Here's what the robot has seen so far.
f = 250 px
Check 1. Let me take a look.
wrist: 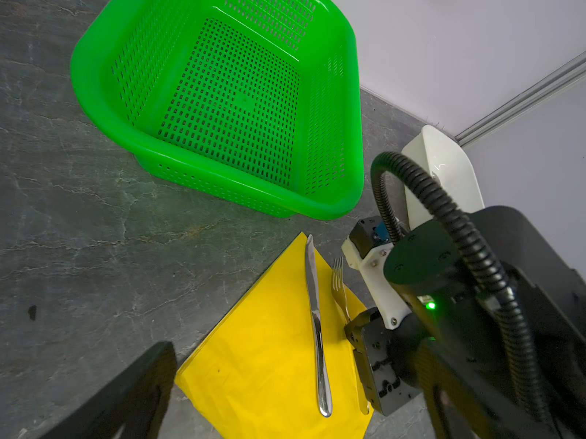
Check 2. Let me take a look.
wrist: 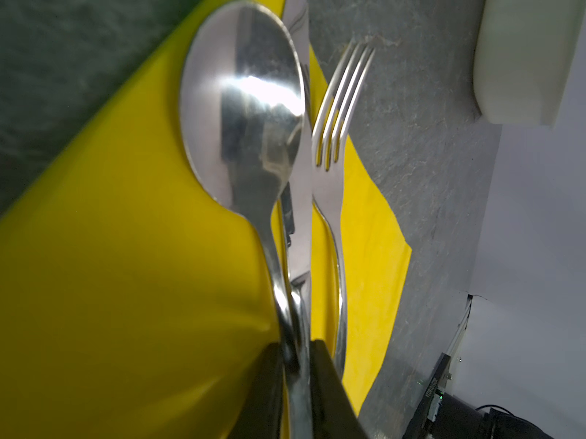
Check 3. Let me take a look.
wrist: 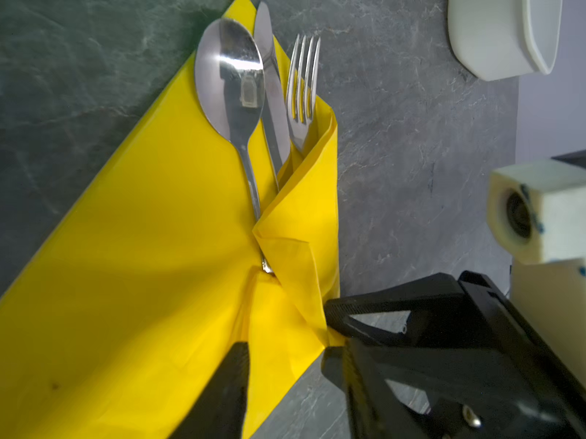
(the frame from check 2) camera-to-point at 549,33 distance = 185 mm.
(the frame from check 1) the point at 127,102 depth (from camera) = 228 mm.
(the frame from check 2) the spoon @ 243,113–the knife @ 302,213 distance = 39 mm.
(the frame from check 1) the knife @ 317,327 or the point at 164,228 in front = The point at 164,228.
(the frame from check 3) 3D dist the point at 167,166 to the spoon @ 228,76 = 46 mm.
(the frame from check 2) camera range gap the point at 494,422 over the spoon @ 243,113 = 281 mm.
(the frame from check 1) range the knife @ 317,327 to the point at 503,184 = 679 mm.
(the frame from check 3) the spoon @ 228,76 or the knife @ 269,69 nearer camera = The spoon.
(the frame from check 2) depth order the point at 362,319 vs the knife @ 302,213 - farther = The point at 362,319.
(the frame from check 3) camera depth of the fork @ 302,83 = 147 mm.
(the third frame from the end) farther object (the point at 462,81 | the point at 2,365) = The point at 462,81.
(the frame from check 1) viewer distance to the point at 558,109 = 589 mm.
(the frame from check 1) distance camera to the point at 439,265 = 122 mm.
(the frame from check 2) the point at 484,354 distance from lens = 612 mm.
